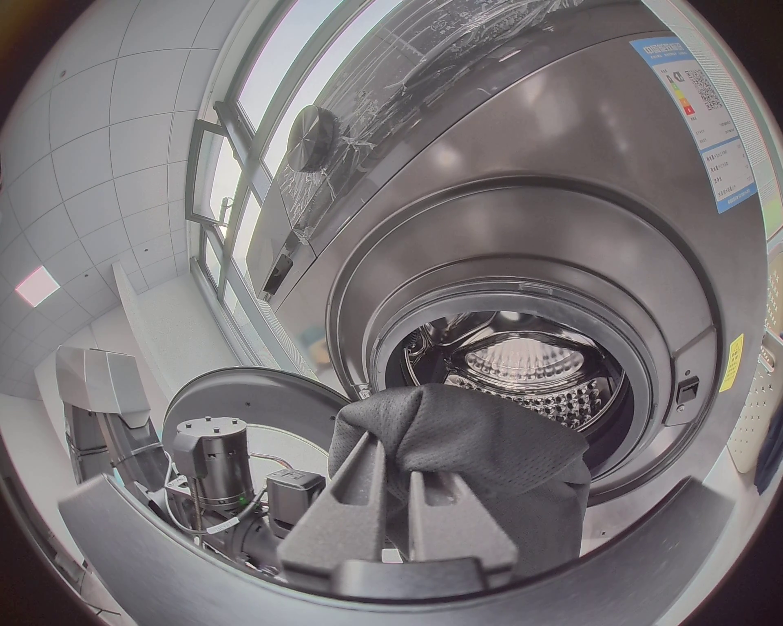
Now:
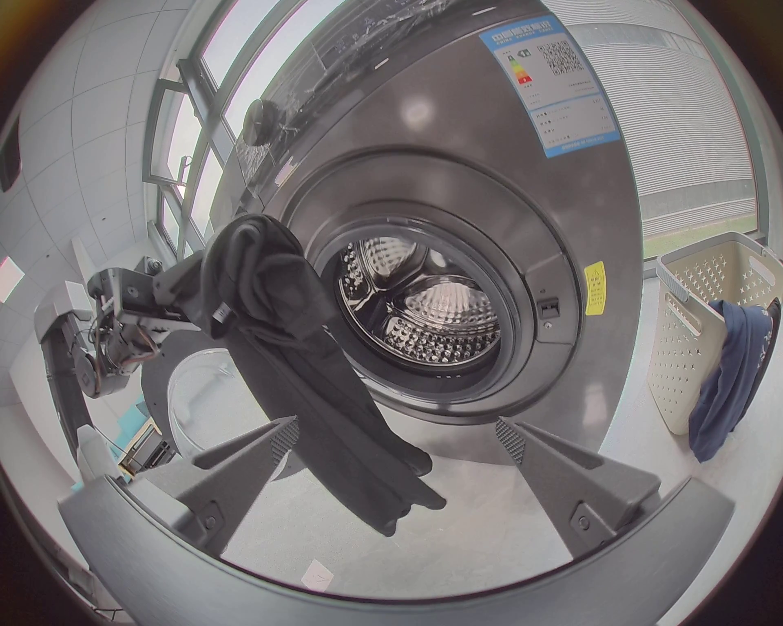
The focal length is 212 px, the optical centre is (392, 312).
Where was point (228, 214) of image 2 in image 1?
[269, 259]
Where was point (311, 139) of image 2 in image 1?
[395, 160]
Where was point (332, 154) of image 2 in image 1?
[432, 182]
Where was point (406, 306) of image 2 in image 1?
[467, 363]
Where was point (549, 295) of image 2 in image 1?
[692, 375]
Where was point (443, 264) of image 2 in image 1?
[516, 318]
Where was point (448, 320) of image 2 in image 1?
[521, 378]
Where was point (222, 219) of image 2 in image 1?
[261, 268]
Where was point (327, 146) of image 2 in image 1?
[423, 169]
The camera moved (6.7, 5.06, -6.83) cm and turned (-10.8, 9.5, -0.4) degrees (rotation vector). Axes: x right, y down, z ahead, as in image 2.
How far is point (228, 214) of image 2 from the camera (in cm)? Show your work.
In image 1: (269, 259)
Lens distortion: too large to triangulate
Estimated depth ≈ 29.1 cm
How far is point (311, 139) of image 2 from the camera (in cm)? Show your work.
In image 1: (395, 160)
Lens distortion: too large to triangulate
Estimated depth ≈ 17.3 cm
